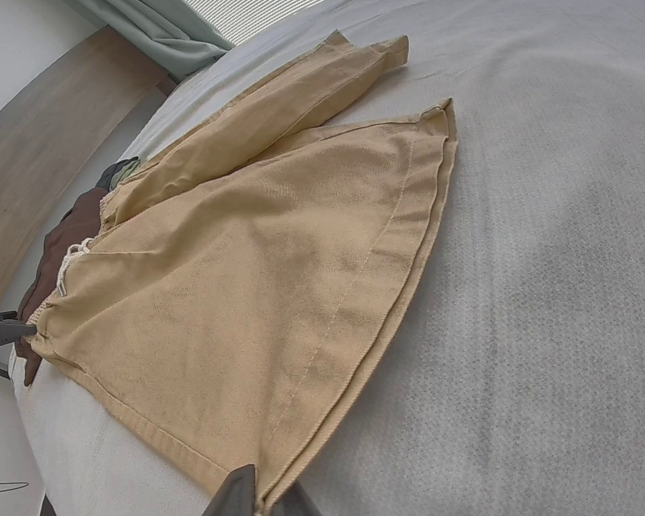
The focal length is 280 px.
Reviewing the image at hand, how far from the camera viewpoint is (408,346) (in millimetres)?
108

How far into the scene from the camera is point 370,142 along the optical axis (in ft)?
0.599

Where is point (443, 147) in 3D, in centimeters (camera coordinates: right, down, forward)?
(6.7, -6.1, 15.5)

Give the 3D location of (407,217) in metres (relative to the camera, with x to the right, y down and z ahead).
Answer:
(0.040, -0.020, 0.139)

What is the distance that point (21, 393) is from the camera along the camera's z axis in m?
0.315

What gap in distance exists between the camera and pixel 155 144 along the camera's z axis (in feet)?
1.947

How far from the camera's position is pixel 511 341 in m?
0.093

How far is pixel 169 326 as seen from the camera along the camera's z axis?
0.173 meters

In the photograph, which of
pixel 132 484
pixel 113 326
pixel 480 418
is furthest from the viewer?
pixel 113 326

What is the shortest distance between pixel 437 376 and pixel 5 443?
1.284 m

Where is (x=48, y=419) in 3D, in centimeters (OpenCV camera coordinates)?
(-33.1, 18.6, 20.8)

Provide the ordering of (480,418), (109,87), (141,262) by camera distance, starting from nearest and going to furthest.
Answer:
(480,418)
(141,262)
(109,87)

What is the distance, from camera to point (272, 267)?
16.1 centimetres

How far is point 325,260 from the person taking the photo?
0.470 feet

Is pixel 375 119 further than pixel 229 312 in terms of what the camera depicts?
Yes

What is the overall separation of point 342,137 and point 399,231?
0.099 m

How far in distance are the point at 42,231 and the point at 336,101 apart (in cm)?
102.9

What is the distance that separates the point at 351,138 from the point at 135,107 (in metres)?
1.296

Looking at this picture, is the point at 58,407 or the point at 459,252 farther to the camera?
the point at 58,407

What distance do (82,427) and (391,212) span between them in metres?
0.303

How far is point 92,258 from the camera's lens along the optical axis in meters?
0.261

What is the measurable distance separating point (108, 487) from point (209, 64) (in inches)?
56.68

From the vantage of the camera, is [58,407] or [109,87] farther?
[109,87]
